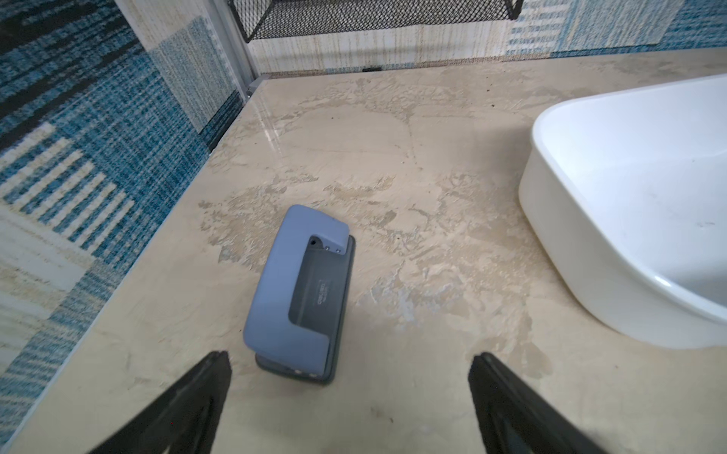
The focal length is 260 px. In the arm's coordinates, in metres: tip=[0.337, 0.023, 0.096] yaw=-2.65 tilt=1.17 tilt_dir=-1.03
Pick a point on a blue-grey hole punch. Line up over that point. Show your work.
Blue-grey hole punch: at (309, 347)
Spot straight below the gripper: (368, 397)
Offset right in the image ≈ -0.031 m
Offset up in the image ≈ 0.019 m
Image right, in the arm's axes = (cos(yaw), sin(yaw)) = (cos(-2.65), sin(-2.65)) = (-0.882, -0.472)
Image up, in the arm's axes = (-sin(yaw), cos(yaw)) = (0.472, -0.882)
Move = offset right * image right + offset up * image up = -0.031 * (-0.882, -0.472) + 0.019 * (0.472, -0.882) = (0.036, -0.002) m
Goal = tip + move = (0.337, 0.023) + (0.036, -0.002) = (0.373, 0.021) m
Length of the move = sqrt(0.036^2 + (-0.002)^2) = 0.036 m
Lined up before the move (within 0.02 m)? 0.036 >= 0.02, so no
